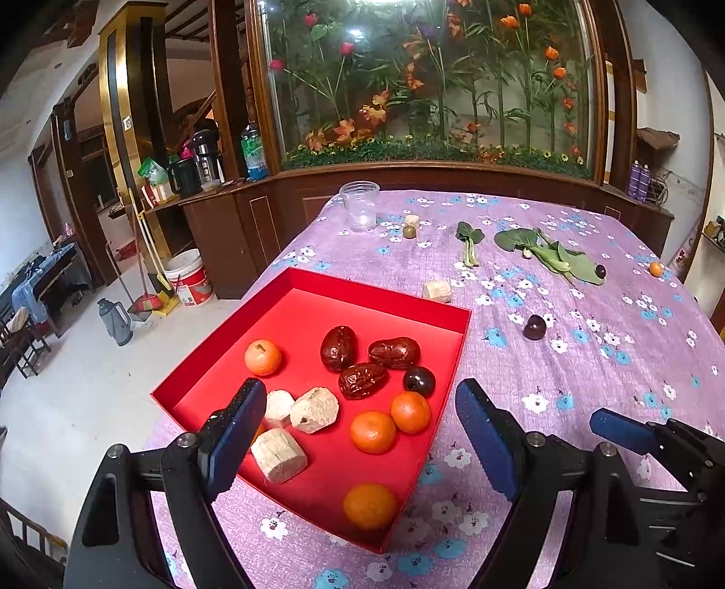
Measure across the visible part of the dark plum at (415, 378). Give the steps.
True size ≈ 2.8 cm
Edges: (404, 374), (435, 386)
Size in pixels = √((435 − 404)² + (386 − 374)²) = 33 px
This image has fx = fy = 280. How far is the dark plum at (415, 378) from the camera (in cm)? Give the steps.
Depth = focal length × true size ÷ size in pixels = 280 × 2.8 ÷ 33 = 23.8 cm
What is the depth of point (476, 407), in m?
0.091
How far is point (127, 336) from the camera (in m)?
1.481
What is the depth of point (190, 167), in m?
1.254
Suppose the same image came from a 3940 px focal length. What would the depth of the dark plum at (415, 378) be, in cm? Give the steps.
Depth = focal length × true size ÷ size in pixels = 3940 × 2.8 ÷ 33 = 334.3 cm
